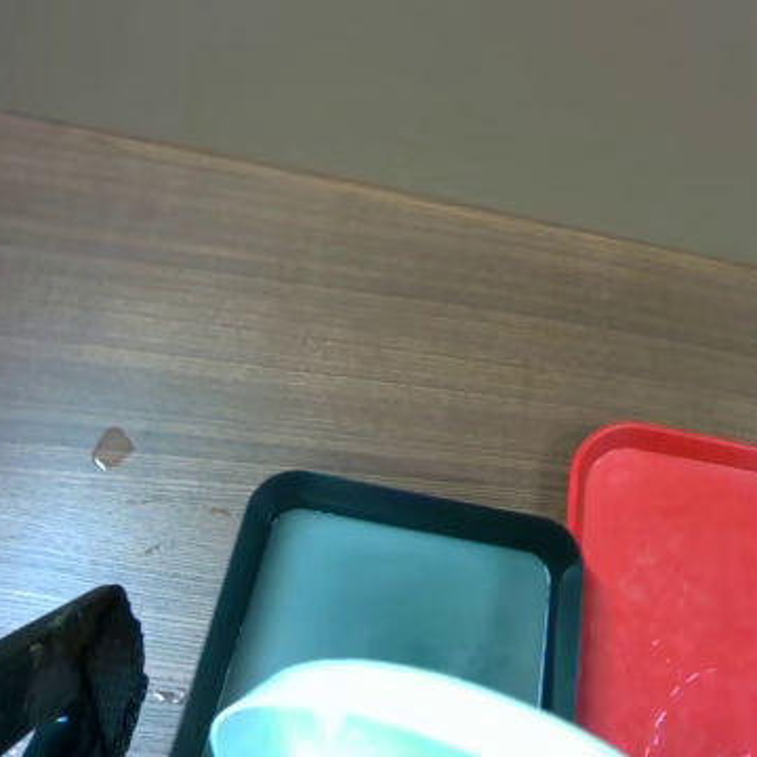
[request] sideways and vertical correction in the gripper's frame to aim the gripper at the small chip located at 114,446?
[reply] It's 221 mm left and 144 mm down.
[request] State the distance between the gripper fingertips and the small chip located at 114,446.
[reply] The gap is 383 mm.
